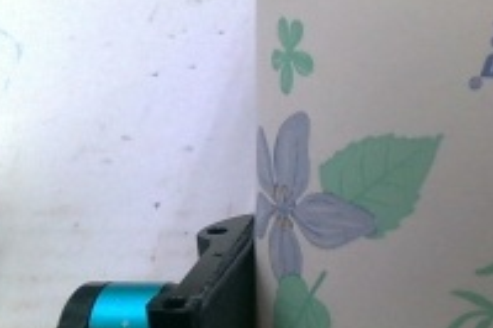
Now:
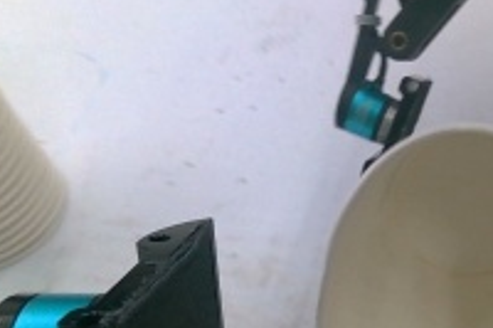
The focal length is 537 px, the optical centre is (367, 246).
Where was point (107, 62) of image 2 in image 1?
[22, 35]
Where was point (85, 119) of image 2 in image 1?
[2, 101]
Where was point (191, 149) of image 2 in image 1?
[126, 120]
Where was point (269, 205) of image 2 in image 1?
[221, 173]
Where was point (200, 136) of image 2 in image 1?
[136, 105]
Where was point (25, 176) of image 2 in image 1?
out of view
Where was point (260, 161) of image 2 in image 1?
[205, 125]
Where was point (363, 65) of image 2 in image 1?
moved
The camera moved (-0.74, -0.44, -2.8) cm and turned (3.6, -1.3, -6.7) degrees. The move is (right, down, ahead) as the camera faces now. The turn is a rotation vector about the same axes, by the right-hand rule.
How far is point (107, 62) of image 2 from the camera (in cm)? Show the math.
In image 1: (22, 35)
Lens distortion: small
Corrected for the turn = (22, 35) rotated by (-3.6, 1.3, 6.7) degrees = (71, 39)
Shift in x = 71 - 107 = -36 px
Pixels from centre = 71 - 367 = -296 px
Depth = (focal length * move right - pixels from centre * move ahead) / shift = (537 * (-0.74) - (-296) * (-2.8)) / (-36) = (-397.38 - 828.8) / (-36) = -1226.18 / (-36) = 34.1 cm
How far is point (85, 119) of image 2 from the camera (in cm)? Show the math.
In image 1: (2, 101)
Lens distortion: small
Corrected for the turn = (2, 101) rotated by (-3.6, 1.3, 6.7) degrees = (42, 99)
Shift in x = 42 - 85 = -43 px
Pixels from centre = 42 - 367 = -325 px
Depth = (focal length * move right - pixels from centre * move ahead) / shift = (537 * (-0.74) - (-325) * (-2.8)) / (-43) = (-397.38 - 910) / (-43) = -1307.38 / (-43) = 30.4 cm
